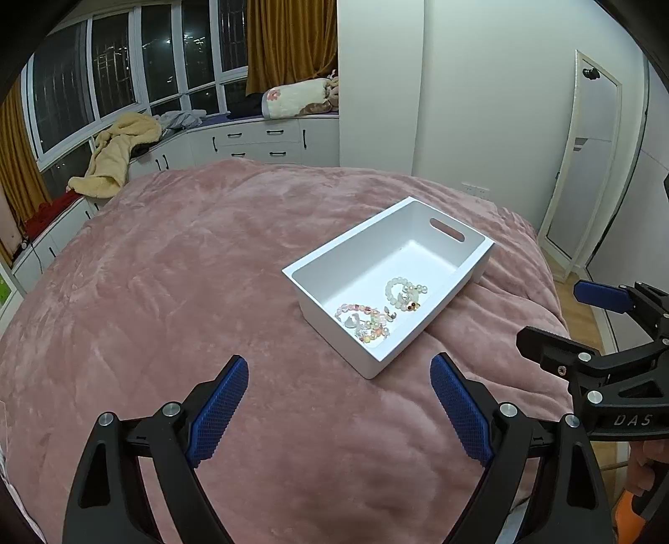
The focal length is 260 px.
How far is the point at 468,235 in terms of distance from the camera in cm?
39.7

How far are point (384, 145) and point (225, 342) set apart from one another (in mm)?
1144

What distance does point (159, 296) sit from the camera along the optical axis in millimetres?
416

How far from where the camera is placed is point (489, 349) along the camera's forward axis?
13.14 inches

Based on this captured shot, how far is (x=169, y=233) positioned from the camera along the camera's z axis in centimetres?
54.1

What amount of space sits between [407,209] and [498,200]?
1.130 m

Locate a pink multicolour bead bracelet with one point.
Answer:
(364, 320)

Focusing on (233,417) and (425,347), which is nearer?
(233,417)

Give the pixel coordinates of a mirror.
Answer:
[581,159]

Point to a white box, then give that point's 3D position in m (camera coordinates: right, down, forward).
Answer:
[360, 234], at (0.037, -0.084, 0.399)

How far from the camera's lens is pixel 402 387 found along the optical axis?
31.9 cm

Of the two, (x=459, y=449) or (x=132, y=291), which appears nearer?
(x=459, y=449)

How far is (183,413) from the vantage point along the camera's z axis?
0.069 m

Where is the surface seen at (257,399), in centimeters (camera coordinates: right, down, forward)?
(-11.0, 15.3, 32.1)

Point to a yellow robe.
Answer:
(117,151)

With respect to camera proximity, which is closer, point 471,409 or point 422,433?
point 471,409

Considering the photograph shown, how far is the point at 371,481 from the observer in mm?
237

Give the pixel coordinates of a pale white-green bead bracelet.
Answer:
(404, 291)

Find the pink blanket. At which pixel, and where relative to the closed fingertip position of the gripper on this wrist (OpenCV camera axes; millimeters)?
(188, 272), offset (-303, -67, 333)

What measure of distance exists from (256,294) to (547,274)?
59.6cm

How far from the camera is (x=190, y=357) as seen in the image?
35.0 cm

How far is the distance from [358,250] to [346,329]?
0.175 meters

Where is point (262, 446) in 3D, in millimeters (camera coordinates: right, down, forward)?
(-96, 204, 277)
